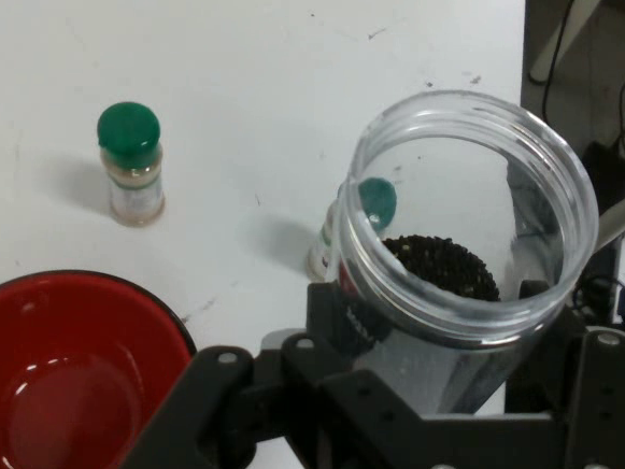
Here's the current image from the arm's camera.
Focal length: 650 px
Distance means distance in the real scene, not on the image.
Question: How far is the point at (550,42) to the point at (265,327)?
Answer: Approx. 106.9 centimetres

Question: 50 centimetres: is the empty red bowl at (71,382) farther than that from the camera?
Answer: No

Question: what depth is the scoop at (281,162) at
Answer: Can't see any scoop

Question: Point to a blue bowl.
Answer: Not visible

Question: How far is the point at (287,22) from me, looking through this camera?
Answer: Approx. 59.1 centimetres

